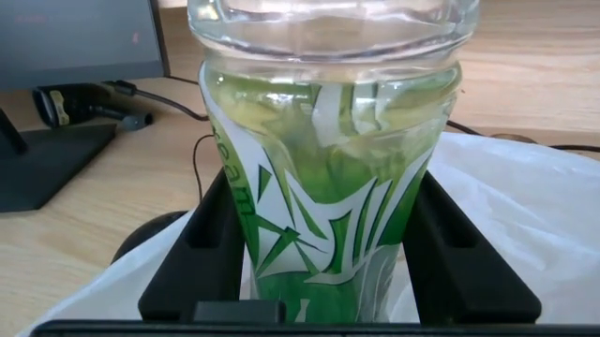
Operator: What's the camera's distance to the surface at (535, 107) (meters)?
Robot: about 0.334 m
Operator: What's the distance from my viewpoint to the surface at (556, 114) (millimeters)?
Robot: about 333 mm
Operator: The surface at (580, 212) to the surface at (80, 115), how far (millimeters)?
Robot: about 594 mm
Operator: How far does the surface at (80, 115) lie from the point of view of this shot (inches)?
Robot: about 17.9 in
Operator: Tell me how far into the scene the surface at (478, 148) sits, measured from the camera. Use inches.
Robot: about 11.7 in
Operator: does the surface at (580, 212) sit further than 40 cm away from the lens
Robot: no
